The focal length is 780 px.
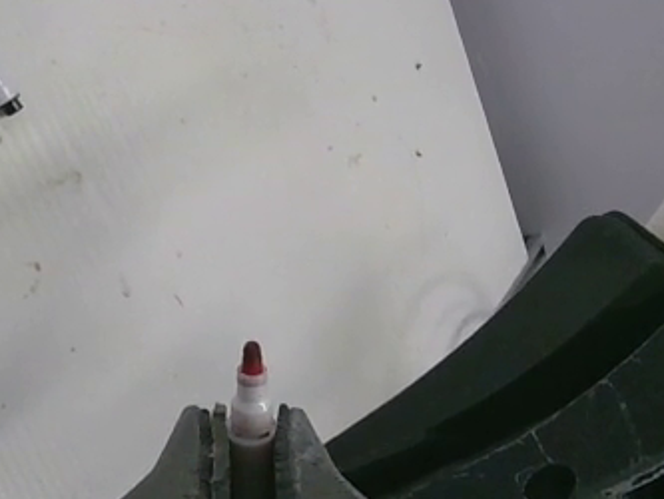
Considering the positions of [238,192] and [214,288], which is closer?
[214,288]

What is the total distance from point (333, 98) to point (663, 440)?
0.357m

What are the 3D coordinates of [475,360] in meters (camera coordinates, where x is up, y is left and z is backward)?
(-0.023, -0.029, -0.162)

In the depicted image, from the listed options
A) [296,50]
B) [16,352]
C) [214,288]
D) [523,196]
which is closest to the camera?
[16,352]

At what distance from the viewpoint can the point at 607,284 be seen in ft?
0.515

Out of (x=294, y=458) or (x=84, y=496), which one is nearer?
(x=294, y=458)

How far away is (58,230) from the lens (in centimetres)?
29.4

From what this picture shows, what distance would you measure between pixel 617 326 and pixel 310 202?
290 mm

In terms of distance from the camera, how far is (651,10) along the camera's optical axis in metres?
0.604

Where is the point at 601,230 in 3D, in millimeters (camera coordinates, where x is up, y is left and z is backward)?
(3, -54, -165)

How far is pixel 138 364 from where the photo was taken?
316 mm

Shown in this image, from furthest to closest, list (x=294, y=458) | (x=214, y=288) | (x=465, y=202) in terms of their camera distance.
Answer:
(x=465, y=202)
(x=214, y=288)
(x=294, y=458)

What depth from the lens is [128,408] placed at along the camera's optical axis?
1.007ft

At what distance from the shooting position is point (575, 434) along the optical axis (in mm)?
143

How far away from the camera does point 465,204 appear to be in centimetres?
59.1

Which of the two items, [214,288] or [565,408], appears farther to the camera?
[214,288]

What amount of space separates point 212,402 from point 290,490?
0.827 feet

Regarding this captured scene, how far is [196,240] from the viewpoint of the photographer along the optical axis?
355 mm

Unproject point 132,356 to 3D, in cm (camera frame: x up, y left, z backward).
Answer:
(-4.4, 8.2, -31.3)

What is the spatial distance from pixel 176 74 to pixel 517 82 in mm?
380

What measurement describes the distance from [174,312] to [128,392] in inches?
1.72

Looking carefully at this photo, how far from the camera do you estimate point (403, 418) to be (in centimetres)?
15.8

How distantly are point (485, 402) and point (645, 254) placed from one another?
0.136ft
